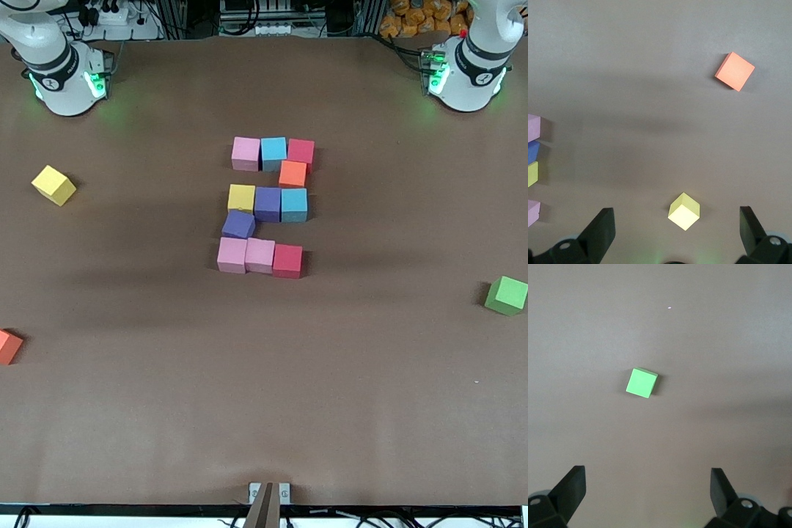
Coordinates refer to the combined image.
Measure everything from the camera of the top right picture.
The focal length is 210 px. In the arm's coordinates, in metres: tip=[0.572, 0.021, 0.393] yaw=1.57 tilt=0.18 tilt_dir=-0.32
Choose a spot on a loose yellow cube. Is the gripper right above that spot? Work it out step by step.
Loose yellow cube: pixel (683, 211)
Going straight down, the gripper lands at: (694, 111)
Error right in the picture: about -0.028 m
Error up in the picture: about -0.257 m
Picture right, in the arm's axes = (cos(yaw), sin(yaw)) = (cos(1.57), sin(1.57)) = (0.001, 1.000)
Picture up, in the arm's axes = (-sin(yaw), cos(yaw)) = (-1.000, 0.001)
Move = error right * picture right + error up * picture up = -0.028 * (0.001, 1.000) + (-0.257) * (-1.000, 0.001) = (0.257, -0.028) m
Goal = tip + move = (0.572, 0.021) + (0.257, -0.028) = (0.829, -0.007) m
Distance to move = sqrt(0.257^2 + (-0.028)^2) = 0.259 m
Lined up (within 0.02 m)? 0.259 >= 0.02, so no
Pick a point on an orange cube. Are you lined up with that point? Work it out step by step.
Orange cube: pixel (735, 71)
Going straight down, the gripper lands at: (694, 111)
Error right in the picture: about 0.090 m
Error up in the picture: about 0.099 m
Picture right, in the arm's axes = (cos(yaw), sin(yaw)) = (cos(1.57), sin(1.57)) = (0.001, 1.000)
Picture up, in the arm's axes = (-sin(yaw), cos(yaw)) = (-1.000, 0.001)
Move = error right * picture right + error up * picture up = 0.090 * (0.001, 1.000) + 0.099 * (-1.000, 0.001) = (-0.099, 0.090) m
Goal = tip + move = (0.572, 0.021) + (-0.099, 0.090) = (0.473, 0.111) m
Distance to move = sqrt((-0.099)^2 + 0.090^2) = 0.134 m
Lined up (within 0.02 m)? 0.134 >= 0.02, so no
